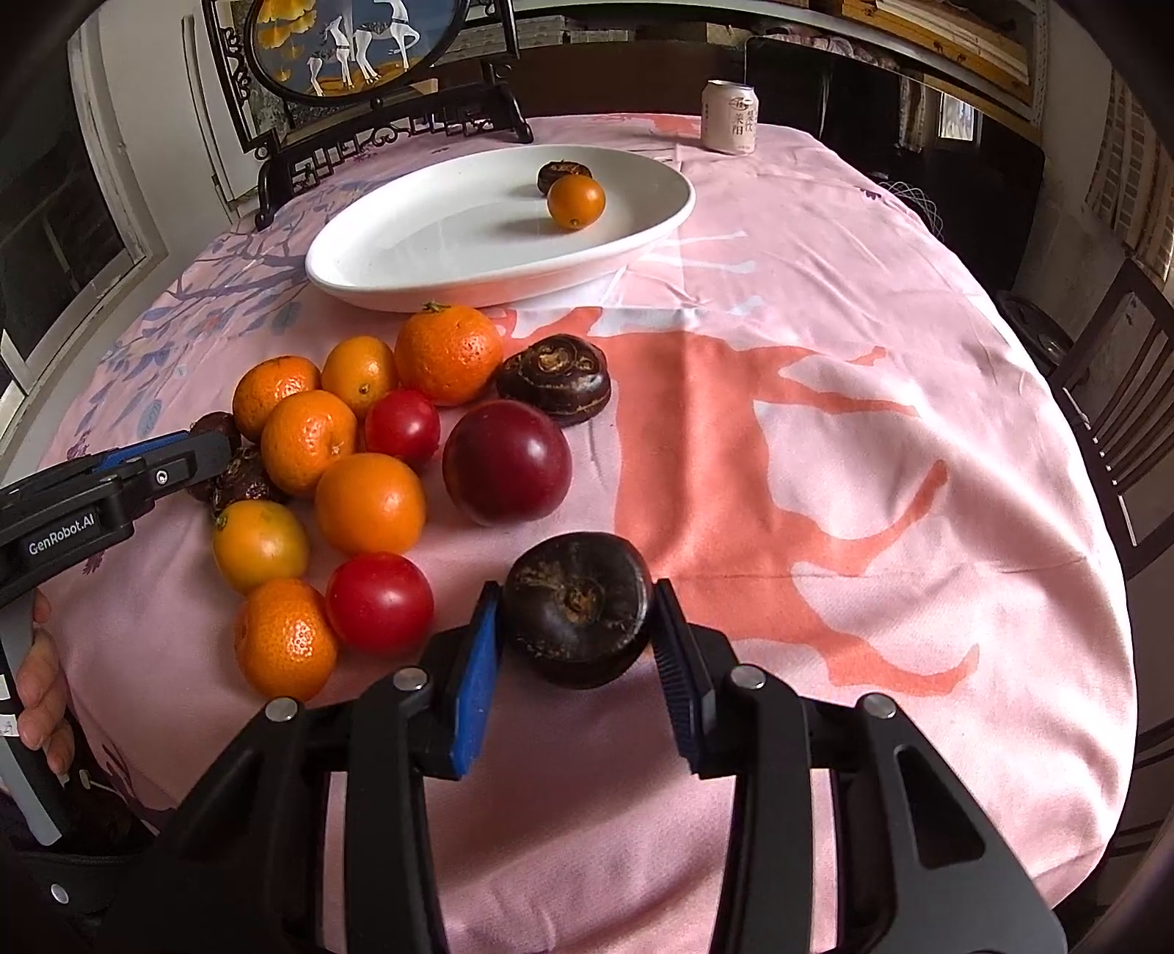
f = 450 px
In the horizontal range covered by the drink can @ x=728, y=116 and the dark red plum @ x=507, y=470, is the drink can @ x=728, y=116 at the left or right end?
Right
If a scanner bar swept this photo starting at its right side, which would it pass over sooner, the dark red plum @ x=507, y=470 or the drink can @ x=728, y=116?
The drink can
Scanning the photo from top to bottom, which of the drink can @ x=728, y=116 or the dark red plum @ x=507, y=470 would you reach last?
The dark red plum
